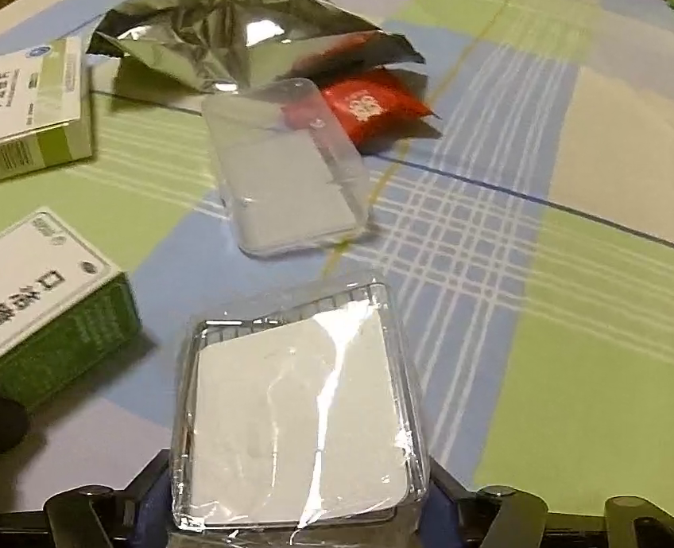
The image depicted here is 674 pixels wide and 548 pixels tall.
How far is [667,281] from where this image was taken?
0.769ft

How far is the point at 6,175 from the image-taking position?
270 mm

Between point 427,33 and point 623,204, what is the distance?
0.20 m

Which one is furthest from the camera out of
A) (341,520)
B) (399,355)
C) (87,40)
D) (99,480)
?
(87,40)

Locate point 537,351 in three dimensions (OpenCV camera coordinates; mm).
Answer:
(73, 27, 205)

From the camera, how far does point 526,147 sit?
11.79 inches

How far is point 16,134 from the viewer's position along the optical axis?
0.26m

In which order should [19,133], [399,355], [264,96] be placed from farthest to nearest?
[264,96], [19,133], [399,355]

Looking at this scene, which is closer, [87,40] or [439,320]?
[439,320]

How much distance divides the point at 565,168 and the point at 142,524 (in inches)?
10.43

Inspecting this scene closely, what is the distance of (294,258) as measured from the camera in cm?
23.5

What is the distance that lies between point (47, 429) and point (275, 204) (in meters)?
0.14

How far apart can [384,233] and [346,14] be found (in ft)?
0.39

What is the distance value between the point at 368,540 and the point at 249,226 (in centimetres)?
15.8

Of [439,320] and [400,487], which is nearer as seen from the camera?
[400,487]

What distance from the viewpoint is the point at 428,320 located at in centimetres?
21.4

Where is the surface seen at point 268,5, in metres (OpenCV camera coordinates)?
(-0.035, -0.145, 0.297)

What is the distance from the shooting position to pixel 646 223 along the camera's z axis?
0.26 metres

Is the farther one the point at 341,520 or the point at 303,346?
the point at 303,346

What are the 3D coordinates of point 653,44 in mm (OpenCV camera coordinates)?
(273, -199, 433)

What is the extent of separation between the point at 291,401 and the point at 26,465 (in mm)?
98

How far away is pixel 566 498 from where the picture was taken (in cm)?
16.4

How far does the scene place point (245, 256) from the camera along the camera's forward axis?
235mm
